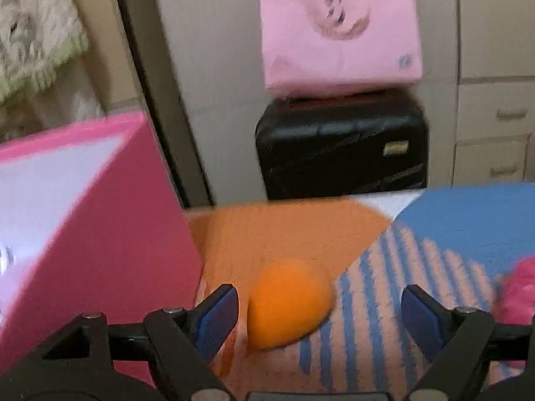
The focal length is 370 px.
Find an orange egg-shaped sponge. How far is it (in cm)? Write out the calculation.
Position in the image: (292, 298)
Edges: (248, 304), (334, 304)
Size in the image = 334 − 248 = 86 px
Real size ≈ 4.4 cm
Depth = focal length × real size ÷ size in the image = 370 × 4.4 ÷ 86 = 18.9 cm
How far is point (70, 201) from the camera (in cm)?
20.3
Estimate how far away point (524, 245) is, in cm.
21.8
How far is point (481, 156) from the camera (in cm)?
101.7
